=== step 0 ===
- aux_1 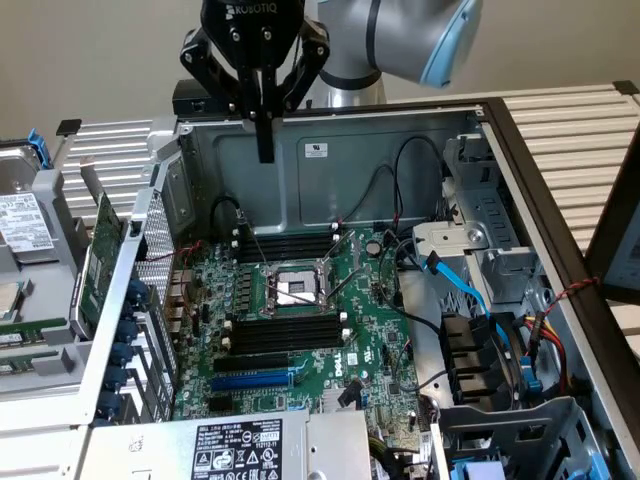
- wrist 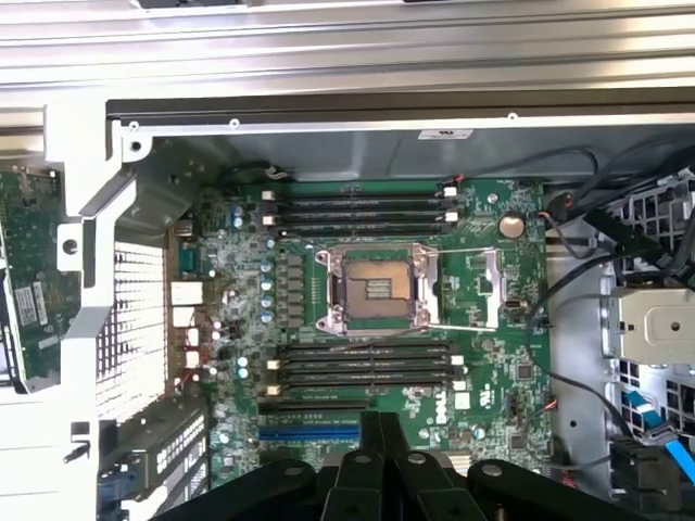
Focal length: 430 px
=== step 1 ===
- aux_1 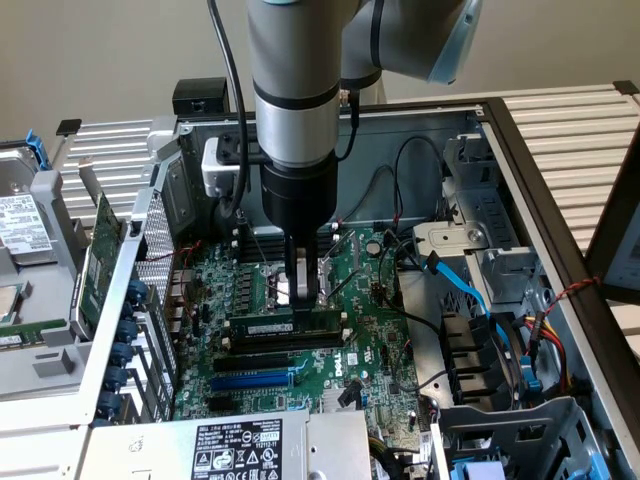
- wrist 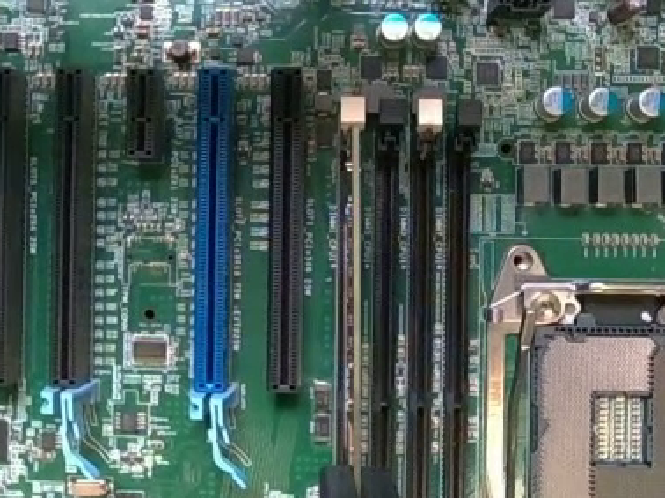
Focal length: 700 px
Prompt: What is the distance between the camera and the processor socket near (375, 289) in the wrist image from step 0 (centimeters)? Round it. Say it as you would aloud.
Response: Thirty-six centimetres

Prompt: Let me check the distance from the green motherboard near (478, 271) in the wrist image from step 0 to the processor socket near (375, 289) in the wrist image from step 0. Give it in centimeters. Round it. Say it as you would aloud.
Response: Nine centimetres

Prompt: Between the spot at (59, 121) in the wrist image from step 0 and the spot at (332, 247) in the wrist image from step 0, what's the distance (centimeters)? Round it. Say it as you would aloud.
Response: Twenty centimetres

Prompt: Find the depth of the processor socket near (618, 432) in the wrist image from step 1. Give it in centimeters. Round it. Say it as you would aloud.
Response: Twenty centimetres

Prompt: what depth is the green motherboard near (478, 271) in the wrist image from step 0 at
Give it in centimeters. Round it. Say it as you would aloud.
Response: Thirty-six centimetres

